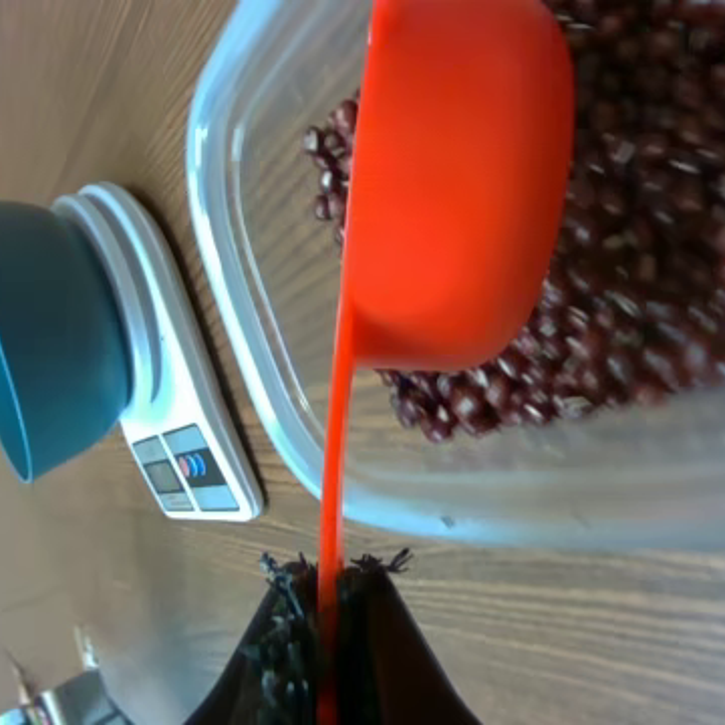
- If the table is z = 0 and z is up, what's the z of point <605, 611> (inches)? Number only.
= 0.0
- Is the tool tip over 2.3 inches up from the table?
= yes
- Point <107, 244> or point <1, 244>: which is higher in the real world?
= point <1, 244>
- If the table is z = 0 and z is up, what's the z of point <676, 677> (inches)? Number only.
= 0.0
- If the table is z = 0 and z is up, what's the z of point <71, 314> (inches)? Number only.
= 2.7
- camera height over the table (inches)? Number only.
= 6.0
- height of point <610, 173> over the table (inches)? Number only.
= 0.9
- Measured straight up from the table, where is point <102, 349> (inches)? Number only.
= 2.2
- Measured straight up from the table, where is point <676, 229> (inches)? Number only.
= 1.1
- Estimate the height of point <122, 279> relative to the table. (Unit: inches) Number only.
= 1.4
